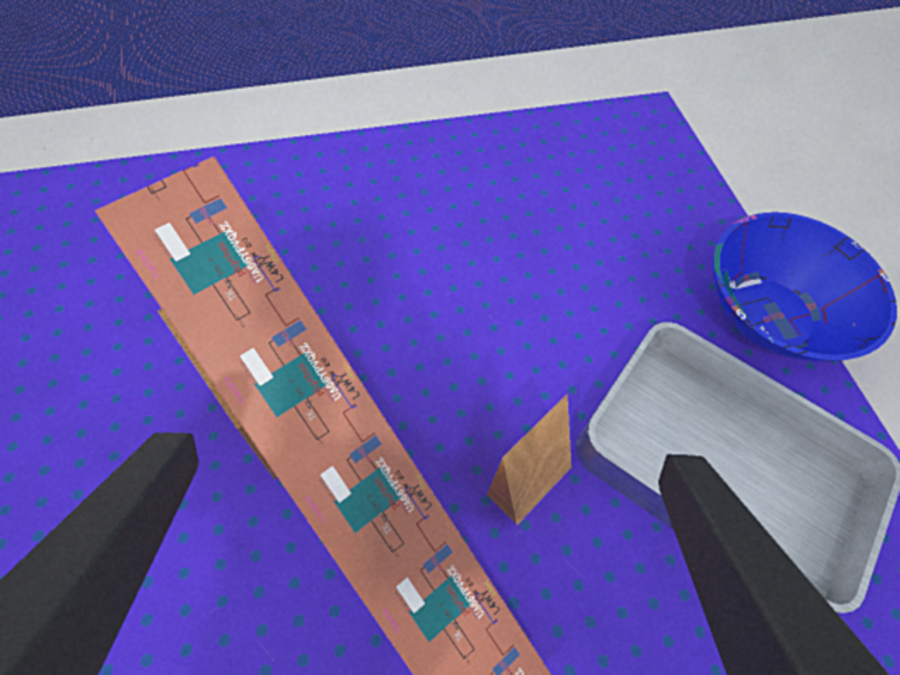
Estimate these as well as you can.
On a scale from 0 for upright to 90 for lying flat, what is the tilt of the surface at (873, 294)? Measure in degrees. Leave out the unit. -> 27
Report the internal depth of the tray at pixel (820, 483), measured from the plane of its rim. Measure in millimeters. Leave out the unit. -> 24
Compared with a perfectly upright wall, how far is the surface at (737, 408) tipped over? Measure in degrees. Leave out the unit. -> 90
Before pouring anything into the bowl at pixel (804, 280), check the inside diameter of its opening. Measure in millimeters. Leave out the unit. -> 101
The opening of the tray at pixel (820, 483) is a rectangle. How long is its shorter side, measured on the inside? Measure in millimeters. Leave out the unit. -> 91
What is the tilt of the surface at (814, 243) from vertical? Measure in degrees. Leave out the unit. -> 31
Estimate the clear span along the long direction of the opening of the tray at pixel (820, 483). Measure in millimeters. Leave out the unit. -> 139
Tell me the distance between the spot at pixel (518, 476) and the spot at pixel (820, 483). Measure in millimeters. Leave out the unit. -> 179
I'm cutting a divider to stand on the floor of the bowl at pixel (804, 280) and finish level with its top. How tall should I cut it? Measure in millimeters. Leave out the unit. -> 36
